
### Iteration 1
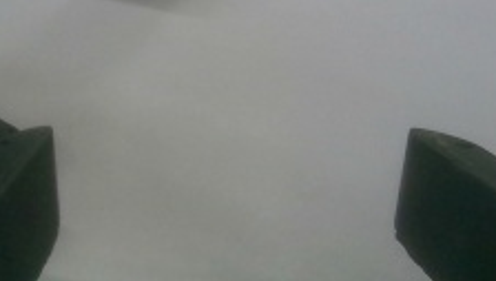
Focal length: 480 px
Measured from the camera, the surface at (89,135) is 238 millimetres away.
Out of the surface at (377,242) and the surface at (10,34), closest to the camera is the surface at (377,242).

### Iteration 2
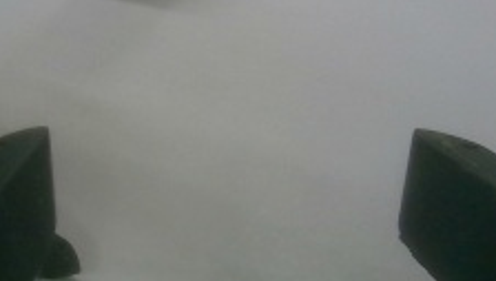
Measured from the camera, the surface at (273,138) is 229 millimetres away.
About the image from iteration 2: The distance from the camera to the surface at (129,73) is 268 millimetres.
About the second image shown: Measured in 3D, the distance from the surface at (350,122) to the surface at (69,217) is 136 millimetres.

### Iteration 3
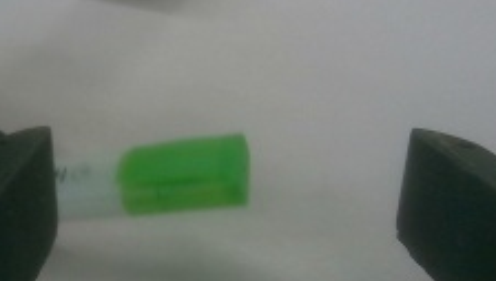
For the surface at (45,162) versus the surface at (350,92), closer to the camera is the surface at (45,162).
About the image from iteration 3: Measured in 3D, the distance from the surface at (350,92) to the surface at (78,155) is 139 millimetres.

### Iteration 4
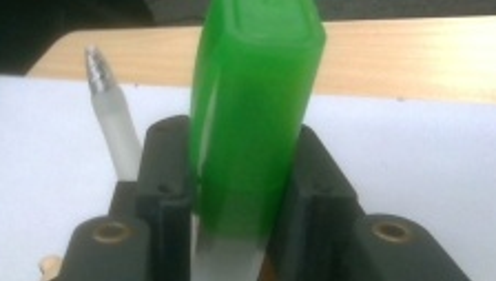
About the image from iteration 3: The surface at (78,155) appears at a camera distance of 233 millimetres.
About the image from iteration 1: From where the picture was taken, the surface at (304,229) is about 198 millimetres away.
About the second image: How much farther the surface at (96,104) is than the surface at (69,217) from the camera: 46 millimetres.
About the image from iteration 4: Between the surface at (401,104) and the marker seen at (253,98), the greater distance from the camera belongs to the surface at (401,104).
